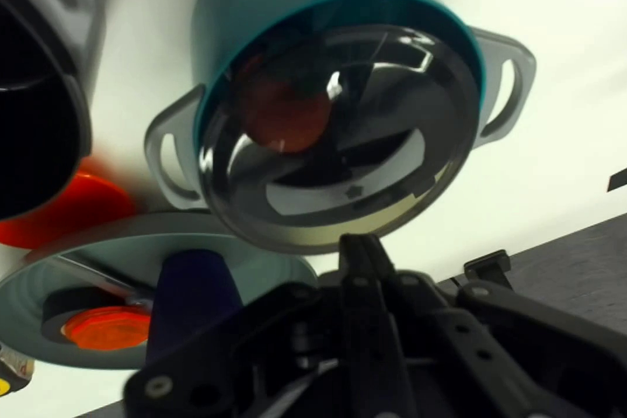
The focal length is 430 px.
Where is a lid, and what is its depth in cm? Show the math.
Position in the image: (339, 136)
Endpoints: (202, 180), (479, 96)
Size in pixels = √((479 − 202)² + (180 − 96)²) = 289 px
Actual size ≈ 10.5 cm
Distance from the camera = focal length × actual size / size in pixels = 430 × 10.5 / 289 = 15.6 cm
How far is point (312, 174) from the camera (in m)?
0.17
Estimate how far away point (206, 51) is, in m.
0.16
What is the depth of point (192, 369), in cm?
9.1
